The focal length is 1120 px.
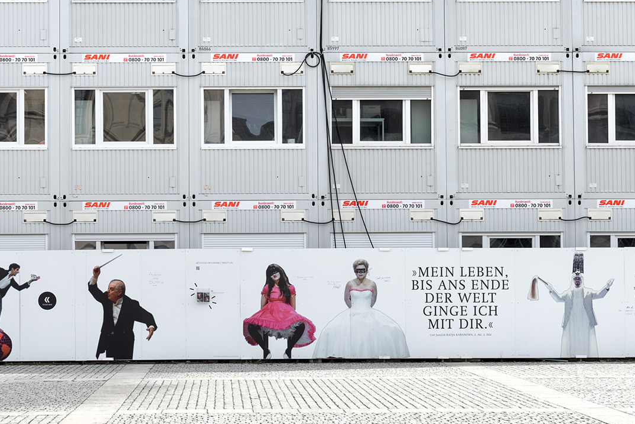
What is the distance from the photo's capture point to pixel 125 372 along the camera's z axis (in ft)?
57.4

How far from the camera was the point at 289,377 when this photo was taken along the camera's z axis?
54.8 feet

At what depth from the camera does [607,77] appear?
22192 millimetres

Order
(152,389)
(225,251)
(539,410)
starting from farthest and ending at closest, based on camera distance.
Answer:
(225,251)
(152,389)
(539,410)

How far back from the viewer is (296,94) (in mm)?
21982

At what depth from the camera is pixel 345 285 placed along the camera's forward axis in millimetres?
19352

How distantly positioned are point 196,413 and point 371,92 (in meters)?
11.3

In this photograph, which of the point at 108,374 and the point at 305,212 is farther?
the point at 305,212

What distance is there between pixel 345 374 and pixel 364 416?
217 inches

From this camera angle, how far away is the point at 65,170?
2152 cm

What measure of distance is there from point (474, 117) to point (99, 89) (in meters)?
7.40

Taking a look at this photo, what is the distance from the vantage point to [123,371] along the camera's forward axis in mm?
17616

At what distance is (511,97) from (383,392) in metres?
9.68

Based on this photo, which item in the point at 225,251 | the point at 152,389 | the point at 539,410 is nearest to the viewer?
the point at 539,410

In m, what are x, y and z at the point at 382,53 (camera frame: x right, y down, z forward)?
(1.28, -3.12, 22.02)

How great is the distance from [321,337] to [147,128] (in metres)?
5.67

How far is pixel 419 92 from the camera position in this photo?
22.1 m

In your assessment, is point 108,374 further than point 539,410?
Yes

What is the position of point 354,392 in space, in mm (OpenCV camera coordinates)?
(472, 2292, 14264)

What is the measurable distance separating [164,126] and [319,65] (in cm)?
327

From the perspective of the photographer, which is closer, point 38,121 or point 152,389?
point 152,389

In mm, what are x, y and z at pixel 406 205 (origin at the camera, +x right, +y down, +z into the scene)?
(1733, -127, 21776)

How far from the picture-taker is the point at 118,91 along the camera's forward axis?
2189 centimetres
